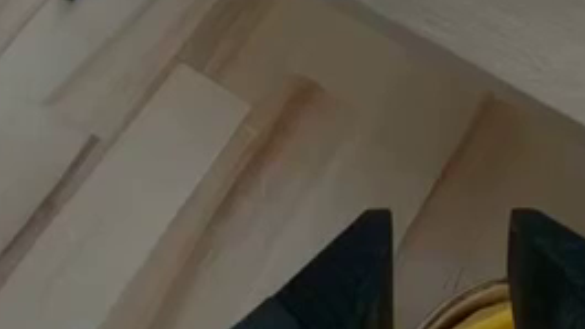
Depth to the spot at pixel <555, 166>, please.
Roughly 0.338 m from the viewpoint.
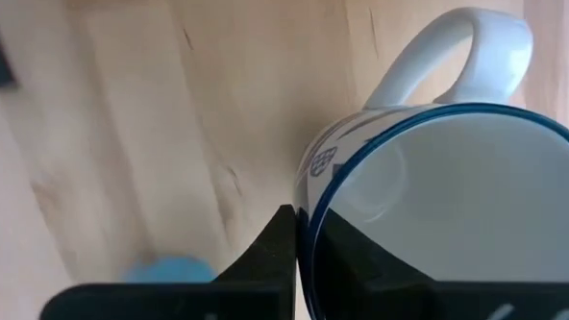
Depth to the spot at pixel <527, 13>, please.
Roughly 0.201 m from the viewpoint.
